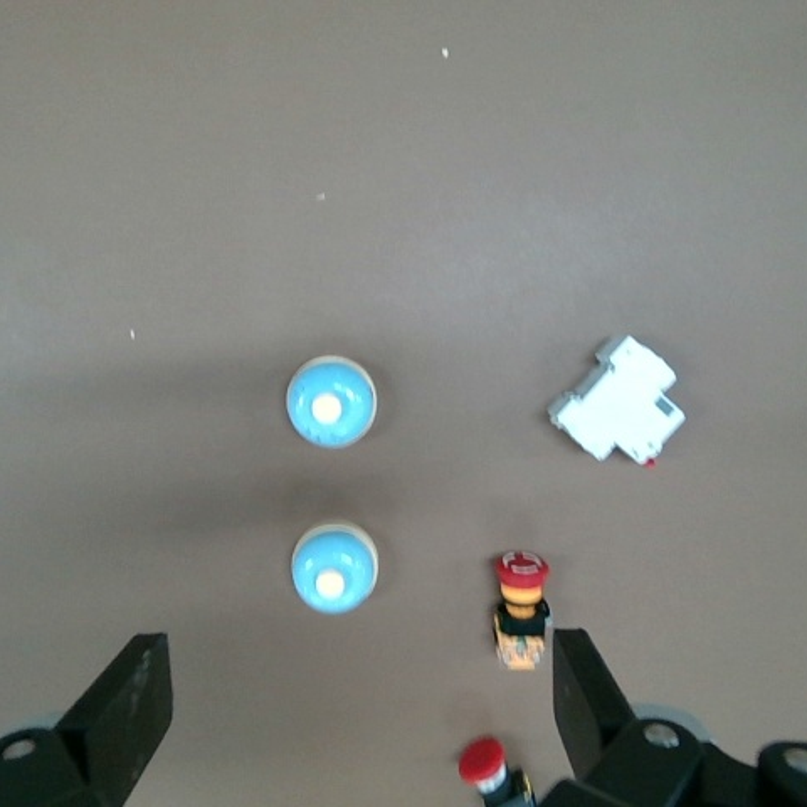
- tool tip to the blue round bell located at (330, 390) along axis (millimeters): 278
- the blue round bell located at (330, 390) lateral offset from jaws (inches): left: 1.4
